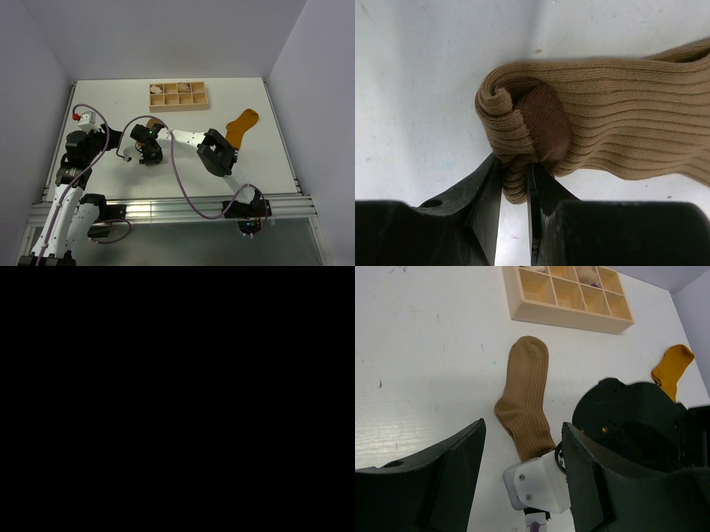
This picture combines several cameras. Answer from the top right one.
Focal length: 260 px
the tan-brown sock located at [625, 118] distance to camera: 12.9 cm
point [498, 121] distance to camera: 11.3 cm
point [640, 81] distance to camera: 12.0 cm
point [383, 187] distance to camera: 17.7 cm
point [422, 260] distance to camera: 3.8 cm
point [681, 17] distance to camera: 10.8 cm
